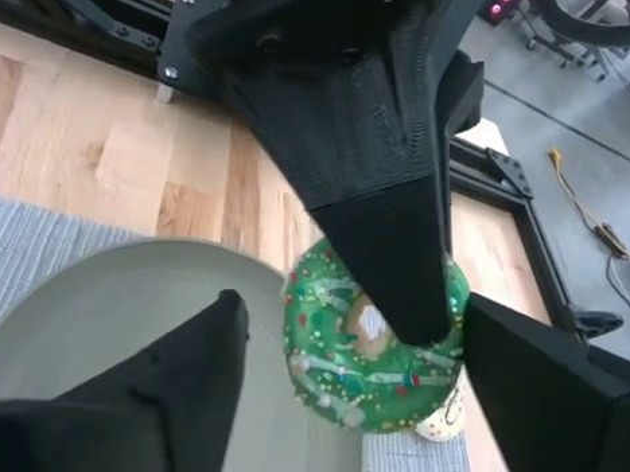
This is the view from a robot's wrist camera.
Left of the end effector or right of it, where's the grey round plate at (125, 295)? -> left
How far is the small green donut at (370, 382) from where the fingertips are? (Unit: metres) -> 0.019 m
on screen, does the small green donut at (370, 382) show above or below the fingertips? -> below
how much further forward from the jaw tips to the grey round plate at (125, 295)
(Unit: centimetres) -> 11.6 cm
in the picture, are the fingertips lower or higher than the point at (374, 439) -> higher
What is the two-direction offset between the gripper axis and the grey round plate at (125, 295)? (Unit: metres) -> 0.113 m to the left and 0.061 m down
